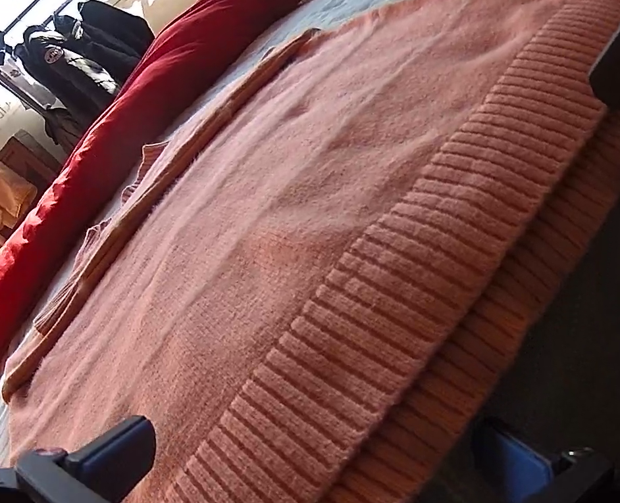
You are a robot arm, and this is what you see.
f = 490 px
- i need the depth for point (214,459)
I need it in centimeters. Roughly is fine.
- Around 15 cm.
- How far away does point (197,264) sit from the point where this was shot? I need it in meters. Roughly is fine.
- Around 0.26 m.
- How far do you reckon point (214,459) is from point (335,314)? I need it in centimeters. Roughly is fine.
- Around 6 cm.
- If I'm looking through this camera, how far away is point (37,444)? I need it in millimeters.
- Around 264 mm.
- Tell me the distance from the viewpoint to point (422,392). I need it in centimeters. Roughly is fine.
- Around 13 cm.
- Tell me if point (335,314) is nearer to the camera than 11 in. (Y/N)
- Y.
